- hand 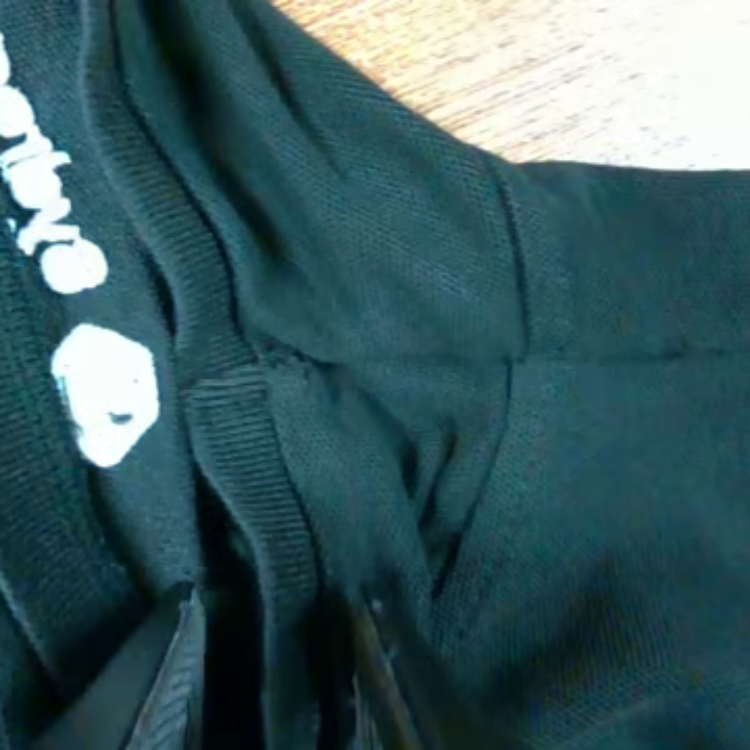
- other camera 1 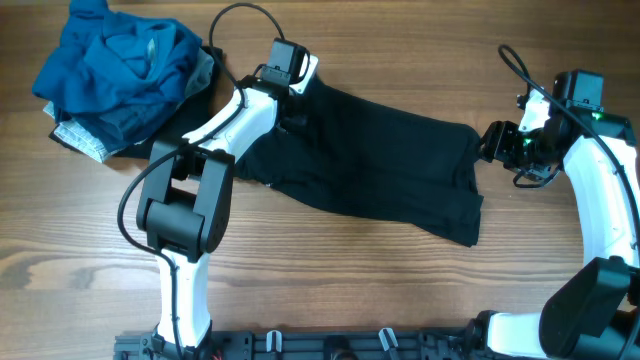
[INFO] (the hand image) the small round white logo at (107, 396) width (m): 0.013
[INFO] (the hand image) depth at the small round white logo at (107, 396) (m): 0.098
